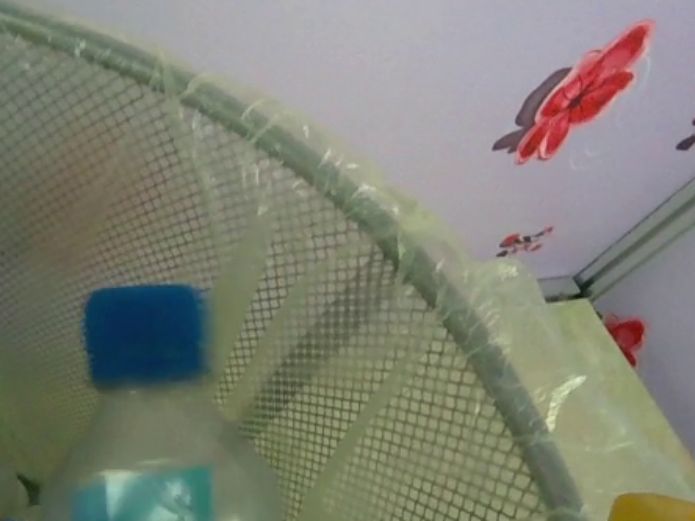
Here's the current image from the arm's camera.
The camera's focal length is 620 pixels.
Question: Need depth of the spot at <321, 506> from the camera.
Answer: Around 7.2 inches

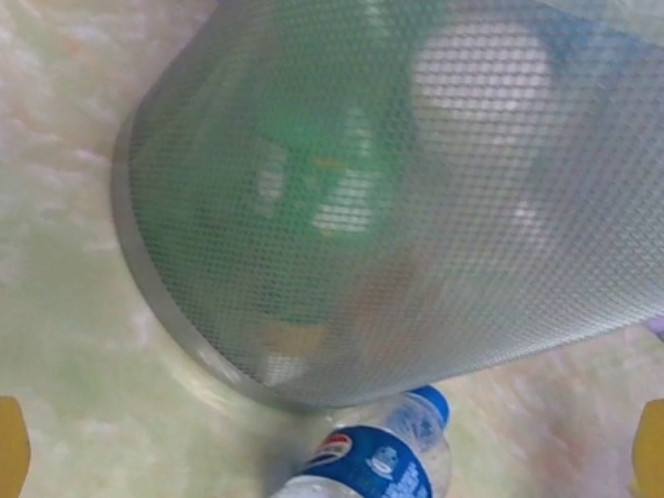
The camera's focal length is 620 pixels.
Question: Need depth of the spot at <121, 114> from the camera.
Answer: Around 12.4 inches

